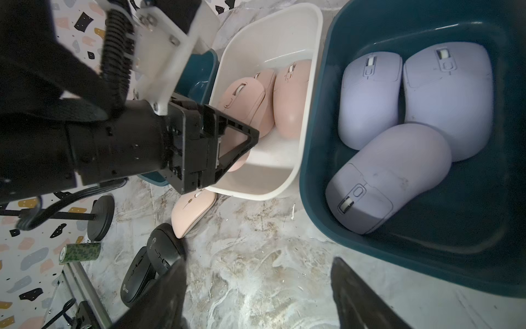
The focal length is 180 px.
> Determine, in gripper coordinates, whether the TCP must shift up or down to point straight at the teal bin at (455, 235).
down
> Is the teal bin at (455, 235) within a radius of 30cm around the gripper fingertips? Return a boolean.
true
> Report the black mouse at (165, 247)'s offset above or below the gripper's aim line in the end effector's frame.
17.1cm down
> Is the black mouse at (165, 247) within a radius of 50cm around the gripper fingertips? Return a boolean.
true
